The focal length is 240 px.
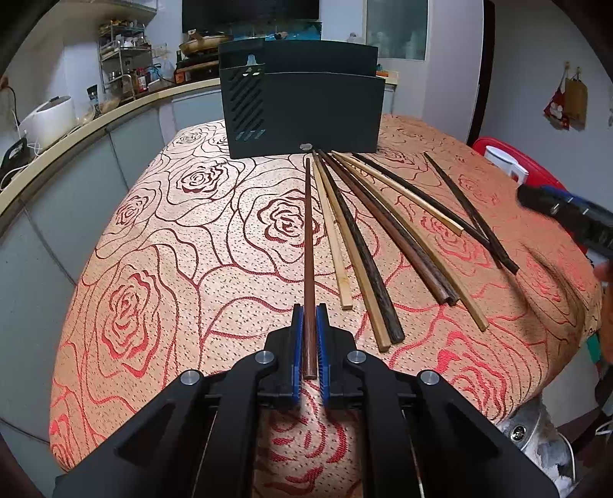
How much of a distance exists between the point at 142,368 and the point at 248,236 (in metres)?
0.122

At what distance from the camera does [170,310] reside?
5.11 inches

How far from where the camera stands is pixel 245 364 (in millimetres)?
71

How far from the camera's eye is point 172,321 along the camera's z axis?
12.5cm

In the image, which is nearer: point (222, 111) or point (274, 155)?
point (274, 155)

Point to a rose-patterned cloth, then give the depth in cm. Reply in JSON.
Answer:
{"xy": [199, 245], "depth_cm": 17.2}

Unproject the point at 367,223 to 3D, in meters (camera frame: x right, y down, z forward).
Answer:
(0.051, -0.026, 0.191)

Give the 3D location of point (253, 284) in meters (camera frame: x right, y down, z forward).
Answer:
(-0.033, 0.019, 0.147)

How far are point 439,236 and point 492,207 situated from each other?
13.6cm

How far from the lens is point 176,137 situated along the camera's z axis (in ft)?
1.355

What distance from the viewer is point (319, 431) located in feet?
0.280

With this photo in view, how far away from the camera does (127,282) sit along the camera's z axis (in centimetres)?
14.3

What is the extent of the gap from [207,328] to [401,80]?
127.0 cm

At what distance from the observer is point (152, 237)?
17.9cm

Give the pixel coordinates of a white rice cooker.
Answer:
[48,120]

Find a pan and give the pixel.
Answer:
[202, 41]

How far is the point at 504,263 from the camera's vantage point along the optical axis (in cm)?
15.4

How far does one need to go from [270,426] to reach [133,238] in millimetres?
196

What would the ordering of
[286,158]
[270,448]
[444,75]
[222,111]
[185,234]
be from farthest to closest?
[222,111] > [444,75] > [286,158] > [185,234] > [270,448]
